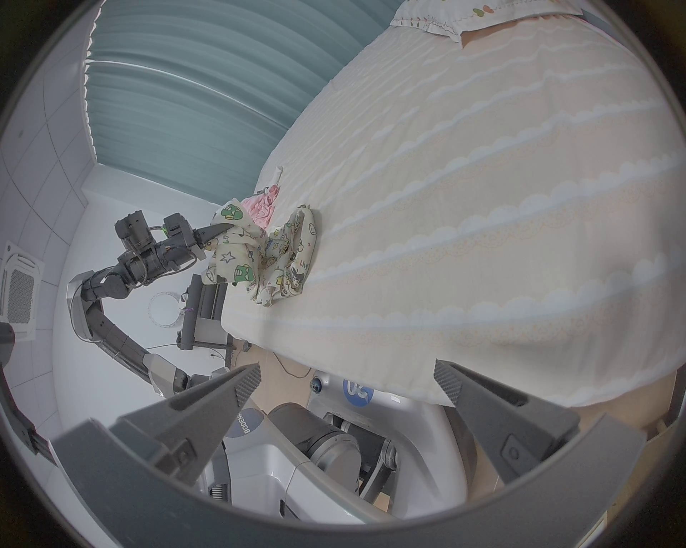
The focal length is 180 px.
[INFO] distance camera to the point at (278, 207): 0.62 m
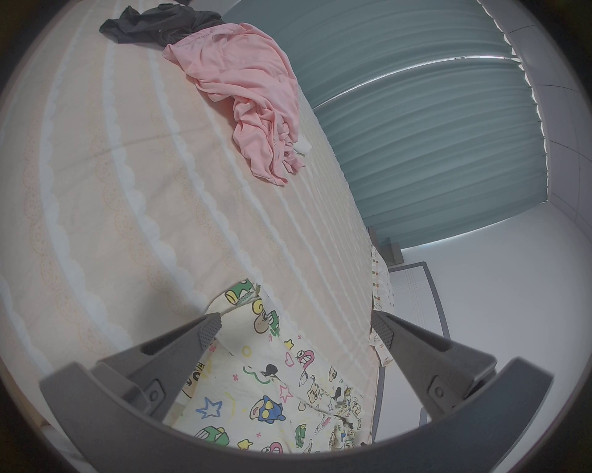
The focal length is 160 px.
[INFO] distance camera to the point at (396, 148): 1.11 m
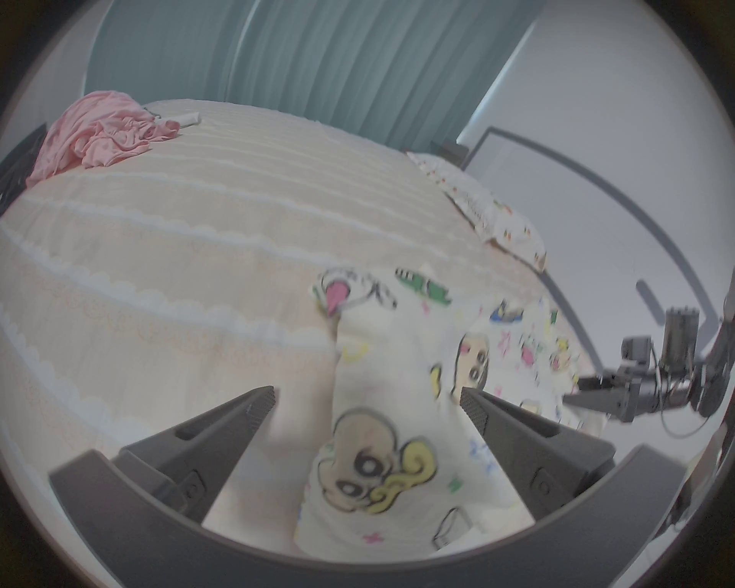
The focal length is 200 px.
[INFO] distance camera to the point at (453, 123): 1.14 m
